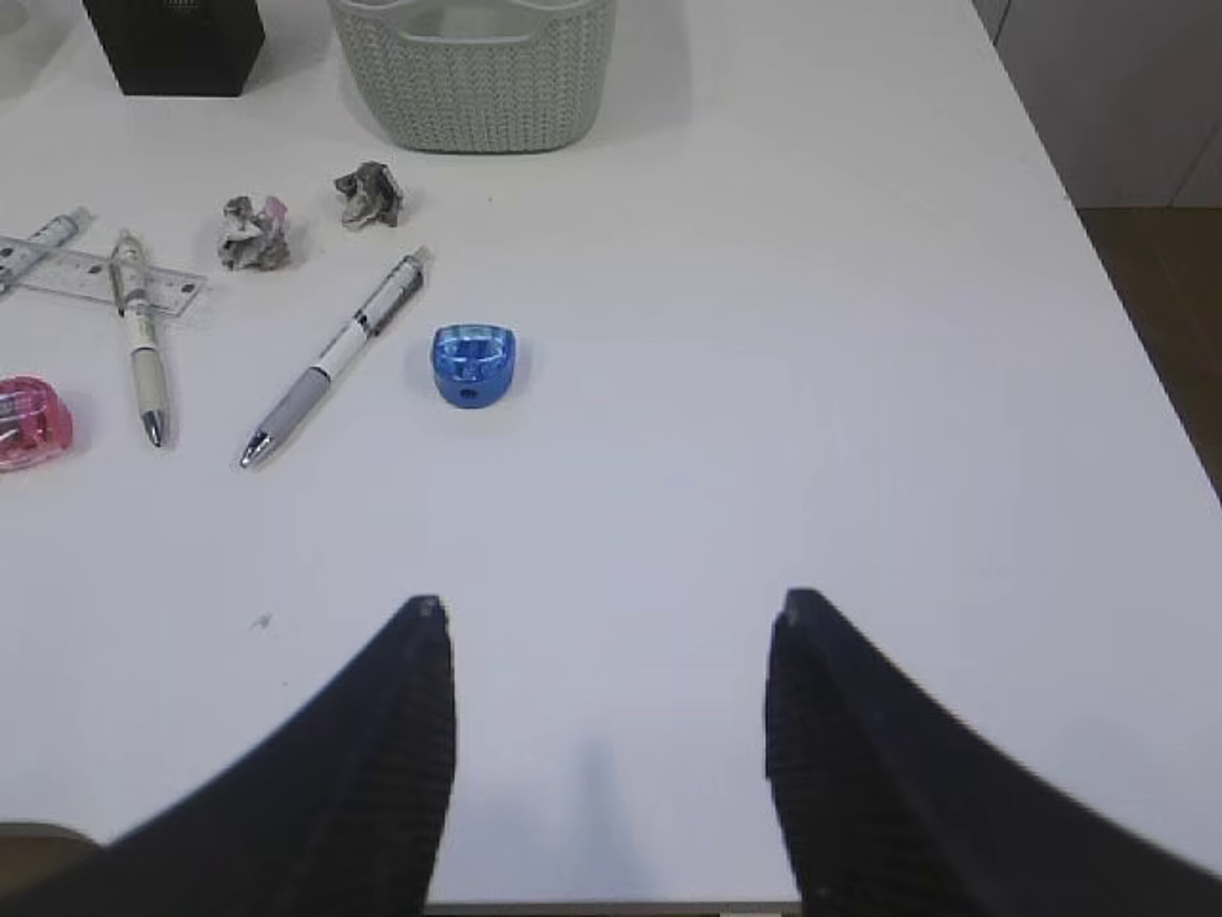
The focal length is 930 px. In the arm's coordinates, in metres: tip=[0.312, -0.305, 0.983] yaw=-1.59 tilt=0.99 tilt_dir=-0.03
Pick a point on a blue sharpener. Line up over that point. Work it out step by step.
Blue sharpener: at (474, 365)
Where the gripper would land: (588, 861)
Offset right in the picture ≈ -0.049 m
Offset up in the picture ≈ 0.201 m
Picture right, in the arm's axes = (cos(yaw), sin(yaw)) = (cos(-1.59), sin(-1.59)) = (-0.019, -1.000)
Picture up, in the arm's axes = (-sin(yaw), cos(yaw)) = (1.000, -0.019)
Move = offset right × picture right + offset up × picture up = -0.049 × (-0.019, -1.000) + 0.201 × (1.000, -0.019) = (0.202, 0.045) m
Target = tip + move = (0.312, -0.305) + (0.202, 0.045) = (0.514, -0.260) m
Length of the move = √(0.202² + 0.045²) = 0.207 m
Lined up before the move (within 0.02 m)? 0.207 ≥ 0.02, so no
